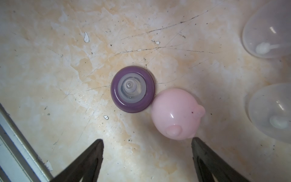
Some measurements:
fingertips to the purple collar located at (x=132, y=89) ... 0.07 m.
